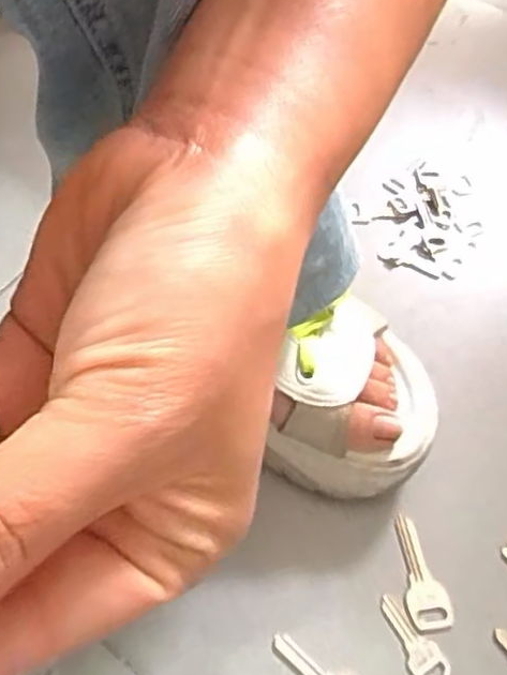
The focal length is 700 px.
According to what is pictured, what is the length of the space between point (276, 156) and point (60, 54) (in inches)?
5.06

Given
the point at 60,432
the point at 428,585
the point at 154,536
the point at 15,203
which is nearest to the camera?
the point at 60,432

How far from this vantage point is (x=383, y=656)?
373mm

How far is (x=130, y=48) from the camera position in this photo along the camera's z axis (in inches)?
8.68

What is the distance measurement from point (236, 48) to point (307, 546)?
0.977 ft

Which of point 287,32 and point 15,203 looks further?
point 15,203

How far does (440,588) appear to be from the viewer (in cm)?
38.7

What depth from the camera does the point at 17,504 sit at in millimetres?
107

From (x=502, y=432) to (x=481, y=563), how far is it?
0.246ft

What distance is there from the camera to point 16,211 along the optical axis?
46.8 centimetres

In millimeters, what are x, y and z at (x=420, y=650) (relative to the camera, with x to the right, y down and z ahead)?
(77, 145, 375)

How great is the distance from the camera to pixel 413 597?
1.268ft

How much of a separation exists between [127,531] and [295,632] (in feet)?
0.879

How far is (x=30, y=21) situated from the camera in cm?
20.3

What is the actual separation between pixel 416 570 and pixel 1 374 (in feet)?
0.979

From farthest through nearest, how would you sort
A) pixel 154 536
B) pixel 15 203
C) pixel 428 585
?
pixel 15 203 → pixel 428 585 → pixel 154 536

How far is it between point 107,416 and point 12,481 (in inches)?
0.66

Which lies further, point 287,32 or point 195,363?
point 287,32

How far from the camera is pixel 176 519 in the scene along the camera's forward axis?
131 mm

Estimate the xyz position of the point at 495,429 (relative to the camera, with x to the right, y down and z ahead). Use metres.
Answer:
(0.138, 0.049, 0.433)

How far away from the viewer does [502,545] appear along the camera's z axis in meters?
0.402

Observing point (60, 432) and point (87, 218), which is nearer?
point (60, 432)

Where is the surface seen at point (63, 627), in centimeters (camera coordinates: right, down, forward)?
(-3.2, 4.7, 12.3)
